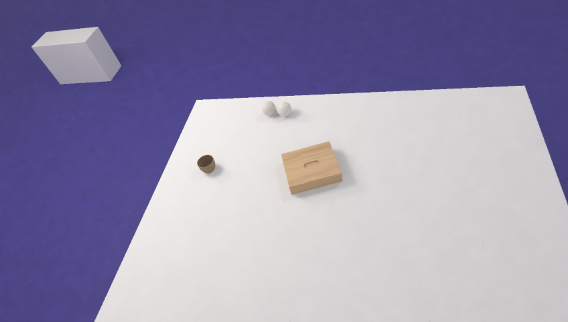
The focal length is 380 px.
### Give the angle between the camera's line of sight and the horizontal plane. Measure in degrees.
47 deg

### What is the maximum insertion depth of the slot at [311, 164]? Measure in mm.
4 mm

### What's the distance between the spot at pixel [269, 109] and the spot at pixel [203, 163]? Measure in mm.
247 mm

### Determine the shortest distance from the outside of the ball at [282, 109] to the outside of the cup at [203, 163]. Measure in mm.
234 mm

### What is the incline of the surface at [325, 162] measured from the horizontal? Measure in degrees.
0 deg

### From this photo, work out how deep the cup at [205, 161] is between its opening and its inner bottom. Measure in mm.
28 mm

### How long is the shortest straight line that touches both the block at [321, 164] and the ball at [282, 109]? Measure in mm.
160 mm

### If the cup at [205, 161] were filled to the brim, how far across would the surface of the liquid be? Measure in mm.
43 mm

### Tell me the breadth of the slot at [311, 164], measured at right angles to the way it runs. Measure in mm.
19 mm

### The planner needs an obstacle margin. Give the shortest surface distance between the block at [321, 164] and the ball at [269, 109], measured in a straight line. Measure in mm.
183 mm

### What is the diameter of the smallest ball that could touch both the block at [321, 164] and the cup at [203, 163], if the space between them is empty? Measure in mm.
184 mm

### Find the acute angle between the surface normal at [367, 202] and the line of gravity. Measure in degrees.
0 deg

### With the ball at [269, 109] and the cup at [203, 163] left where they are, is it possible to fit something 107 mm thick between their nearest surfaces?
Yep

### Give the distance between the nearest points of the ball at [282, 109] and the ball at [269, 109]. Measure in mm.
8 mm

